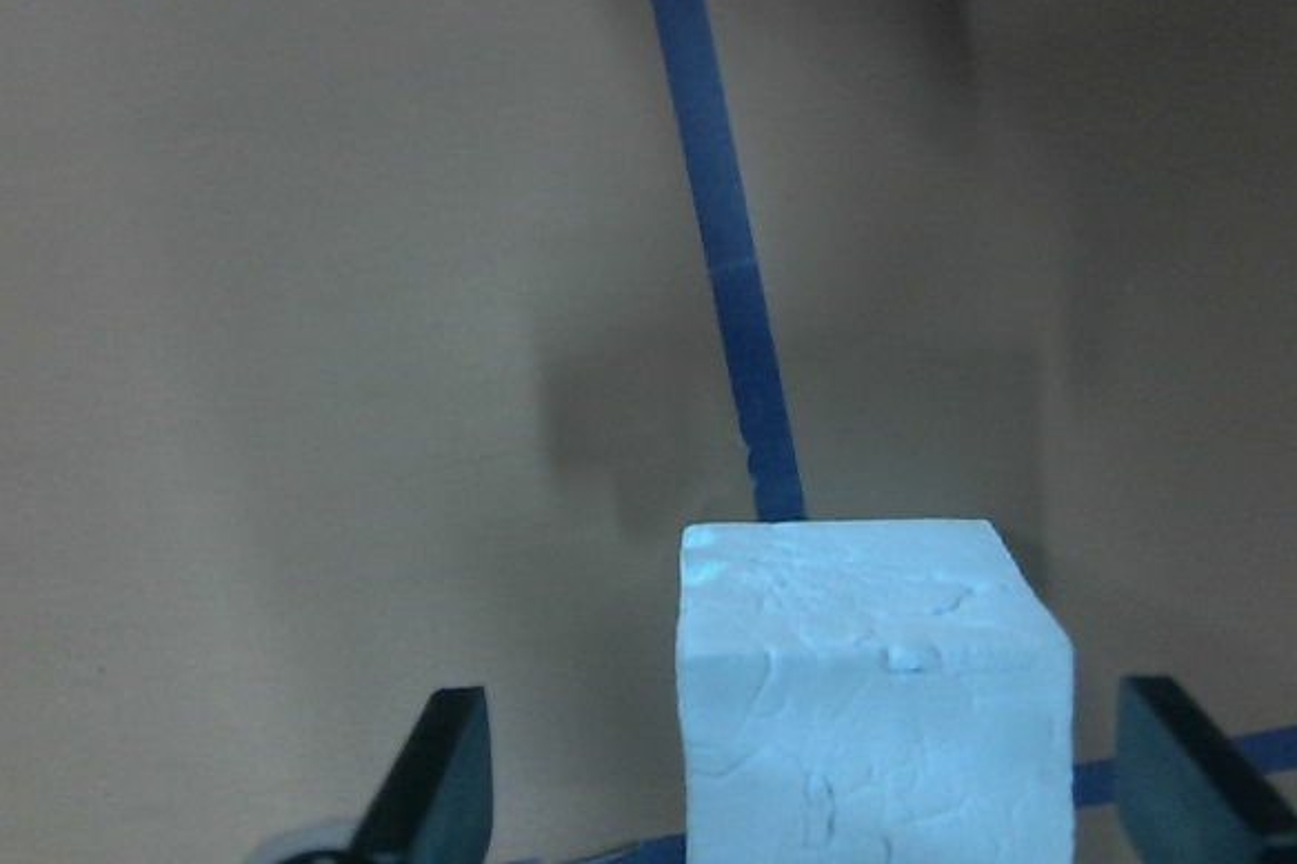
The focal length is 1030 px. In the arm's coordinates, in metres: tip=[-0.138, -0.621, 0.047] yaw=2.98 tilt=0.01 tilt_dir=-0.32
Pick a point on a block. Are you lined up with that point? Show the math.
Block: pixel (867, 685)
Where the gripper would land: (796, 704)
Error right in the image ≈ 0.010 m
Error up in the image ≈ 0.008 m
Image right, in the arm's axes = (cos(yaw), sin(yaw)) = (cos(2.98), sin(2.98)) = (-0.987, 0.161)
Image up, in the arm's axes = (-sin(yaw), cos(yaw)) = (-0.161, -0.987)
Move = error right * image right + error up * image up = 0.010 * (-0.987, 0.161) + 0.008 * (-0.161, -0.987) = (-0.011, -0.006) m
Goal = tip + move = (-0.138, -0.621) + (-0.011, -0.006) = (-0.149, -0.627) m
Length of the move = sqrt((-0.011)^2 + (-0.006)^2) = 0.013 m
Lined up (within 0.02 m)? 0.013 < 0.02, so yes
